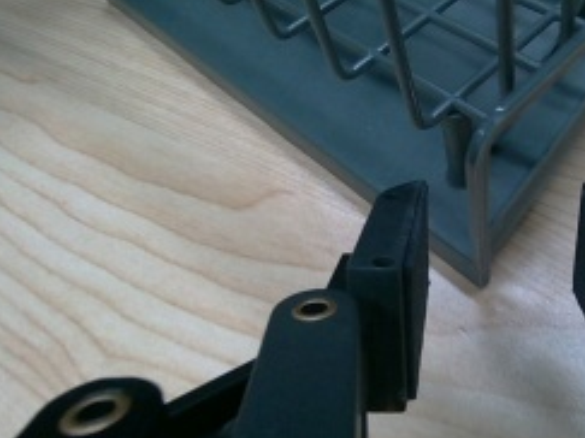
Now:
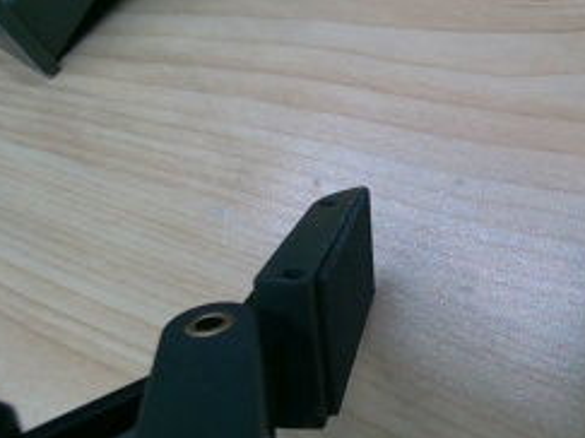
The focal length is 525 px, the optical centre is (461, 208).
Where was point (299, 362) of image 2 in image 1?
on the gripper
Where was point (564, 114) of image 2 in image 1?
out of view
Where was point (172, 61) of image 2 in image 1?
out of view
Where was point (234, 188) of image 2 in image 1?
out of view
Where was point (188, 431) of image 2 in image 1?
on the gripper
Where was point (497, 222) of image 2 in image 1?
out of view
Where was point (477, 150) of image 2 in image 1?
out of view
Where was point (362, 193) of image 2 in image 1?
on the gripper
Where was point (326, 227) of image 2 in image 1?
on the gripper
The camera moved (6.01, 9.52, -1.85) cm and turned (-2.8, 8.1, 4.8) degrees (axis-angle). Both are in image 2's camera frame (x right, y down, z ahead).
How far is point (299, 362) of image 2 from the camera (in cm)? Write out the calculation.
Same point in image 1: it moves with the camera, so can't triangulate
Depth ~ 6.8 cm
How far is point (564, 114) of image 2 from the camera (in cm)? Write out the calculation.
Same point in image 1: out of view, so can't triangulate
Depth ~ 13.2 cm
